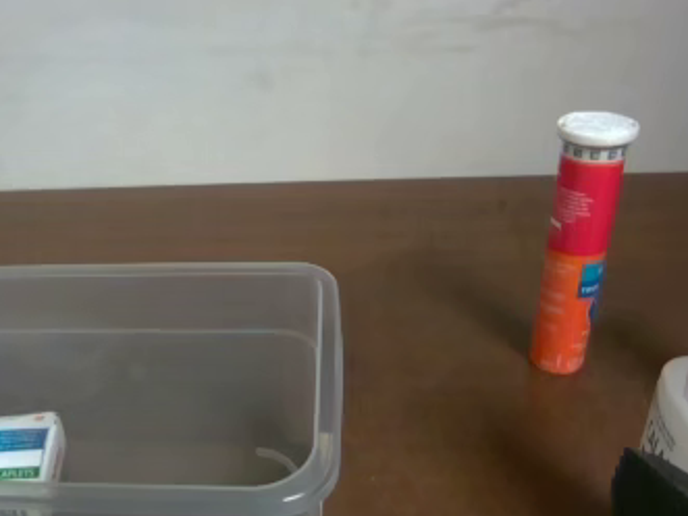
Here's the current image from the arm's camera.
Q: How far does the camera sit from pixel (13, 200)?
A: 61.4 centimetres
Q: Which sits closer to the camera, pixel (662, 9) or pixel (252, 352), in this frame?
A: pixel (252, 352)
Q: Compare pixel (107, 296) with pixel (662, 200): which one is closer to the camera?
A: pixel (107, 296)
